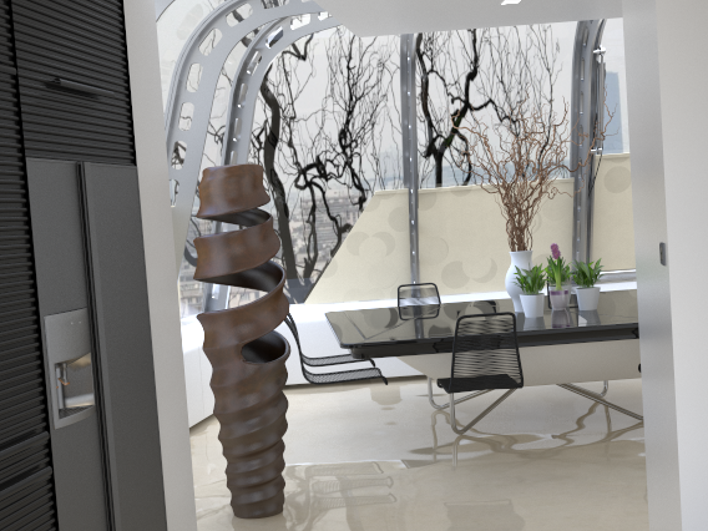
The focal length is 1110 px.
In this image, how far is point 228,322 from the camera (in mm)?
5539

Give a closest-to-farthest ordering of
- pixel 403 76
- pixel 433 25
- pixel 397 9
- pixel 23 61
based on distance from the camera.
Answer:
pixel 23 61
pixel 397 9
pixel 433 25
pixel 403 76

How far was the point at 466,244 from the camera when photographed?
1044 cm

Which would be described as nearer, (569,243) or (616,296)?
(616,296)

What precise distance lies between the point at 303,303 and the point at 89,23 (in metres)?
6.37

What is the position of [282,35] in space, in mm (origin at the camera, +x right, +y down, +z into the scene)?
(-618, -1969, 9521)

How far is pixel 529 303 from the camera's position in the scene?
7518 millimetres

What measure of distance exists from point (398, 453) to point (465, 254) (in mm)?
3732

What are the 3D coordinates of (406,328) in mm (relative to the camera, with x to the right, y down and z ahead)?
(348, 418, 7355)

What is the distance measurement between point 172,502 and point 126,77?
1.89 metres

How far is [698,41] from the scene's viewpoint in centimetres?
339

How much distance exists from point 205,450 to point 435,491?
6.86 ft

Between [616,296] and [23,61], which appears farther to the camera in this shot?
[616,296]

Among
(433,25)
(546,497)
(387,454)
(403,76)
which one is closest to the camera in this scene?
(546,497)

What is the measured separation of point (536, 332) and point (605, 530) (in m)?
1.81

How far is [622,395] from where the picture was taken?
8646 millimetres

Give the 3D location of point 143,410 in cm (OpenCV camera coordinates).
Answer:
(-89, 61, 461)

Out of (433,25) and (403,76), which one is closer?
(433,25)

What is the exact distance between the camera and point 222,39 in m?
8.28

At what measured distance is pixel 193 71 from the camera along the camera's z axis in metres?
8.65

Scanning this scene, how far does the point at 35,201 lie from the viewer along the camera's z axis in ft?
12.4

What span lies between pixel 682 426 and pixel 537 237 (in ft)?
23.3

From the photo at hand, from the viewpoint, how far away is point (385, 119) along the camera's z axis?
10.1 m
